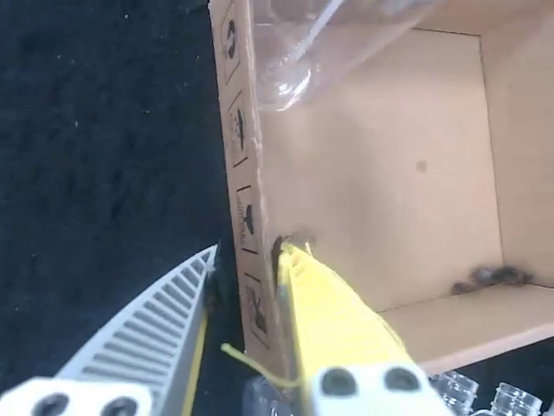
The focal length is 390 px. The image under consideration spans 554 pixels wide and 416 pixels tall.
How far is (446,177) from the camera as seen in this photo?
0.768ft

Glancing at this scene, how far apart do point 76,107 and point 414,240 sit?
0.182 m

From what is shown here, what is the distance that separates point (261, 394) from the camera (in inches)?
6.85

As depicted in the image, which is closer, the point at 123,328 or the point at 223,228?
the point at 123,328

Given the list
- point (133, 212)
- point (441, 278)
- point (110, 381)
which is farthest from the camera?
point (441, 278)

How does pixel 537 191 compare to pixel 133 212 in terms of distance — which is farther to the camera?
pixel 537 191

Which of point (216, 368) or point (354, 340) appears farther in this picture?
point (216, 368)

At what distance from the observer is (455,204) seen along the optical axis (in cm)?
23.5

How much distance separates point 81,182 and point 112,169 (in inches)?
0.50

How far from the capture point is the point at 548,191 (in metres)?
0.226

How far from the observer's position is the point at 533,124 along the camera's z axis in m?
0.231

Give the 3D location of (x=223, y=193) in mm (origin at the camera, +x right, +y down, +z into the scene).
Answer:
(-20, -5, 178)

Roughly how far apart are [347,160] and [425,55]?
88 mm

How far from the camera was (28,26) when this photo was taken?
0.533 feet

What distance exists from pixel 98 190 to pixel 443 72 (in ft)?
0.678

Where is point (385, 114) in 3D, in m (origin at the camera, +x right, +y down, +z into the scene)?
(0.066, -0.050, 0.220)

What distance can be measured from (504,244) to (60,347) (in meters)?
0.249

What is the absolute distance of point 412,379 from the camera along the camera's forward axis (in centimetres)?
7.9

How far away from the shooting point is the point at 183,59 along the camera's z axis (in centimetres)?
17.9

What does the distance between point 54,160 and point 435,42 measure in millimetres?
219

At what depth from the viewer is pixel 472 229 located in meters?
0.239

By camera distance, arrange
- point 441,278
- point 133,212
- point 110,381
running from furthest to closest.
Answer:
point 441,278 > point 133,212 > point 110,381

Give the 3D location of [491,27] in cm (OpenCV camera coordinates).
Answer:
(13.9, -11.0, 24.4)
